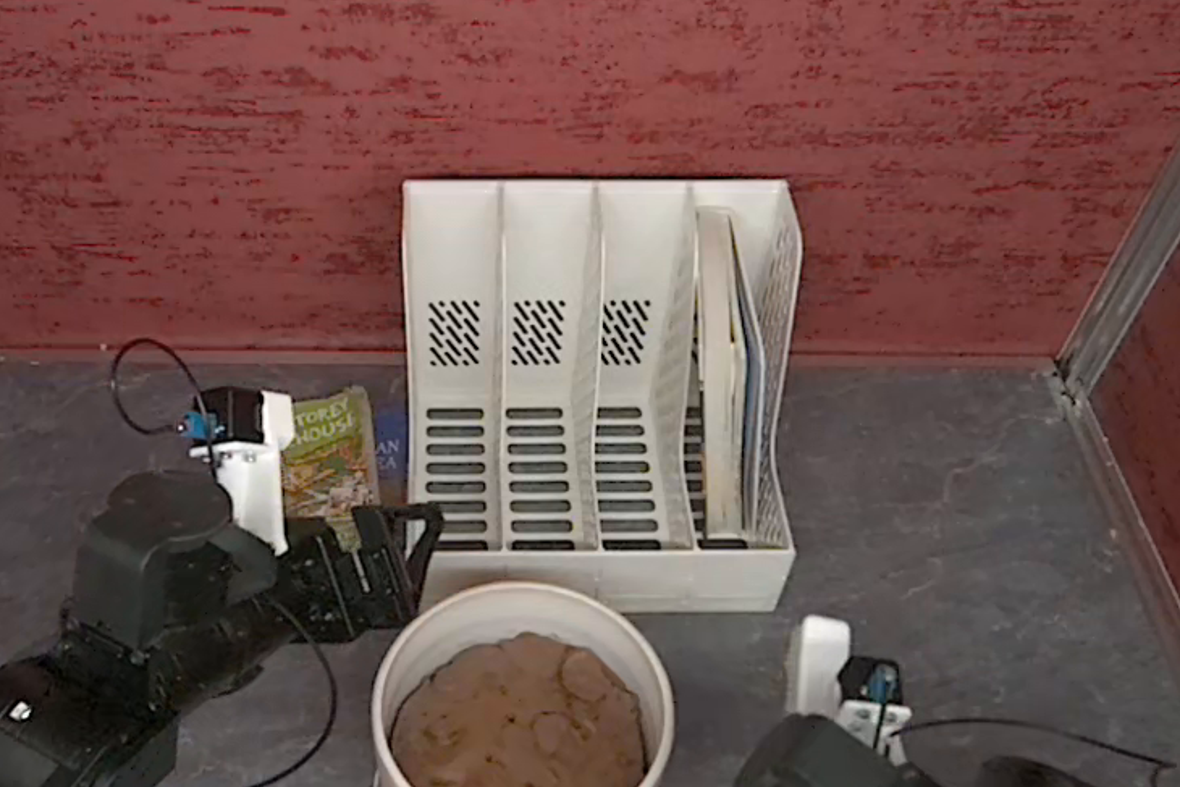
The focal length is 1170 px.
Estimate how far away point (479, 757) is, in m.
0.829
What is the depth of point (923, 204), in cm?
111.9
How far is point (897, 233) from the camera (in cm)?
114.3
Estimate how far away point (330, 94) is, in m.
1.023
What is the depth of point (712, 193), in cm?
100.3
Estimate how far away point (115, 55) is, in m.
0.999
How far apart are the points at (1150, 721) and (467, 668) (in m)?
0.583
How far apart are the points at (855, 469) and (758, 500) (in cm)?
17.0
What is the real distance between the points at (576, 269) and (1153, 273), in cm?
58.5
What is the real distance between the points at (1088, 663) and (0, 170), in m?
1.077
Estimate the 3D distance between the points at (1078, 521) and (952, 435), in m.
0.142
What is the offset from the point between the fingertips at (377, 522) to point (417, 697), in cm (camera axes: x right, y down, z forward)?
1.8, 13.8, 15.6
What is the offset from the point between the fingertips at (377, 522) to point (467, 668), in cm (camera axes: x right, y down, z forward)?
5.5, 11.9, 17.0
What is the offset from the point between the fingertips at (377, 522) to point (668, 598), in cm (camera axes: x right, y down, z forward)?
23.3, 8.2, 31.6
